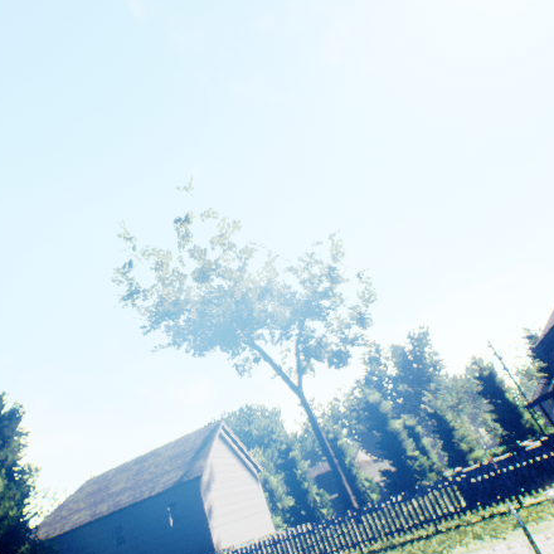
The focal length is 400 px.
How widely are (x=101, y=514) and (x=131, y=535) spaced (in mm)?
3259

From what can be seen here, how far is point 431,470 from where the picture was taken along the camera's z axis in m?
56.2

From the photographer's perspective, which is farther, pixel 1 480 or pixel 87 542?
pixel 87 542

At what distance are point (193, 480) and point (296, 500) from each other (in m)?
20.2

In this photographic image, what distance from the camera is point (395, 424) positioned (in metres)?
41.6

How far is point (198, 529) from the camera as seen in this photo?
2570 centimetres

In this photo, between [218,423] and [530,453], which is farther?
[218,423]

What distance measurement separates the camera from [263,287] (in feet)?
98.0

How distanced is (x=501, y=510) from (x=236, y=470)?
78.6 feet

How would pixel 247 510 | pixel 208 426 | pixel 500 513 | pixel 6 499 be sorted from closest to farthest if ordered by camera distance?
pixel 500 513 → pixel 6 499 → pixel 247 510 → pixel 208 426

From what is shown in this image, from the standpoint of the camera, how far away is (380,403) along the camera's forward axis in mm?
42949

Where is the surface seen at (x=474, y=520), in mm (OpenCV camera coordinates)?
(6240, 7866, 12876)

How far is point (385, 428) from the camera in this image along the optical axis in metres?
41.6

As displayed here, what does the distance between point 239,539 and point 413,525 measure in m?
19.6

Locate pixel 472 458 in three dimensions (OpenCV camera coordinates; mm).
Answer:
(17869, 17019, 37618)

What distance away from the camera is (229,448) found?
109 ft

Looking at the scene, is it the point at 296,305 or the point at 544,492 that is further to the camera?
the point at 296,305

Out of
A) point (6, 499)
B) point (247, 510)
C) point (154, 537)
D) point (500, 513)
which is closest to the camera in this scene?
point (500, 513)

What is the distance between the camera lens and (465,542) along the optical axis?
10253mm

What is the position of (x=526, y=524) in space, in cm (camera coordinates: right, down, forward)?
(604, 609, 991)

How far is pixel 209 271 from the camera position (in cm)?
2480

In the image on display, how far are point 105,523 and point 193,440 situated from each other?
886cm

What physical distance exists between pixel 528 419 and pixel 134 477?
116 feet
